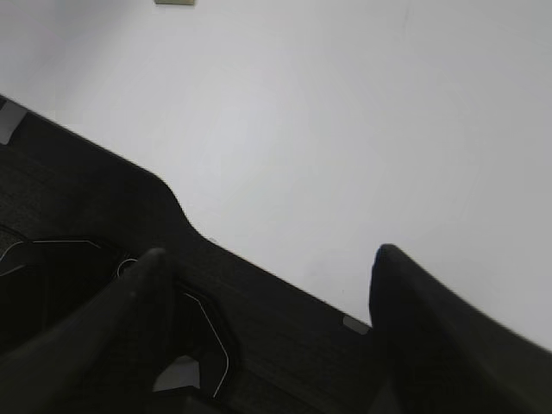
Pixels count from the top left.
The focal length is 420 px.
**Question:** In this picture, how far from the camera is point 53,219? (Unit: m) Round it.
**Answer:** 0.97 meters

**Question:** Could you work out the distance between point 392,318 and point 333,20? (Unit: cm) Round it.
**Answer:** 29 centimeters

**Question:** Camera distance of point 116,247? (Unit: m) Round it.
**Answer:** 0.95 meters

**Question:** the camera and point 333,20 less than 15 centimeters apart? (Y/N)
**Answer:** N

